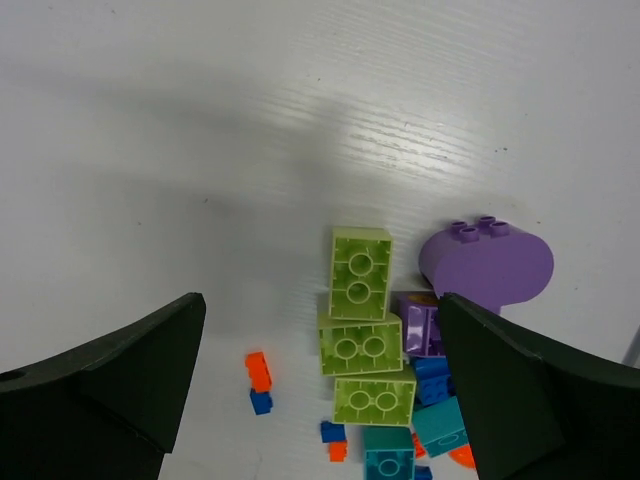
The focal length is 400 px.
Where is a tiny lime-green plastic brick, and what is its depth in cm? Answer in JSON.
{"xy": [361, 252], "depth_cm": 20.6}
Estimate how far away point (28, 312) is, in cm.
23.5
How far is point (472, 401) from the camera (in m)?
0.117
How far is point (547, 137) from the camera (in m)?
0.214
